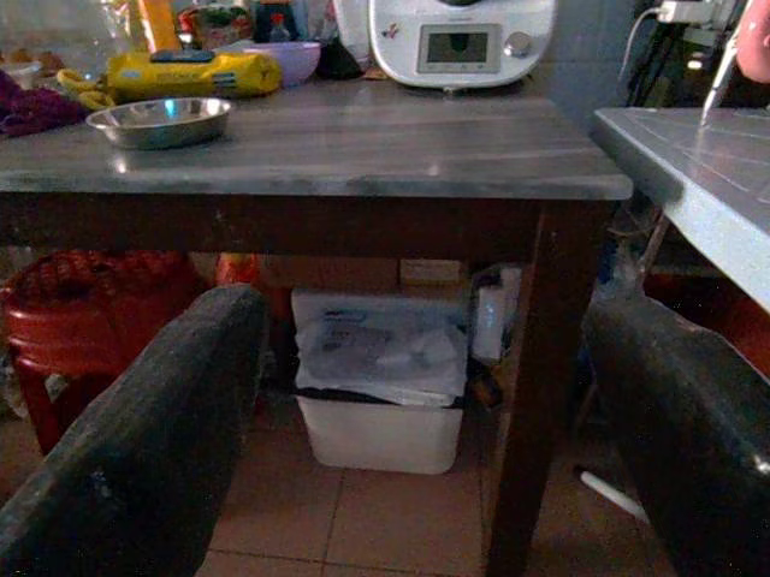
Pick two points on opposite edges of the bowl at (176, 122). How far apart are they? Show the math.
Physical size ~ 13.5 cm
Edge pixels: (92, 127), (226, 120)
Apparent size = sqrt((226 - 92)**2 + (127 - 120)**2) = 134 px
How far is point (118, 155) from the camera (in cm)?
50.1
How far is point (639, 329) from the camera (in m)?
0.083
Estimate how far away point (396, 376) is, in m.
0.856
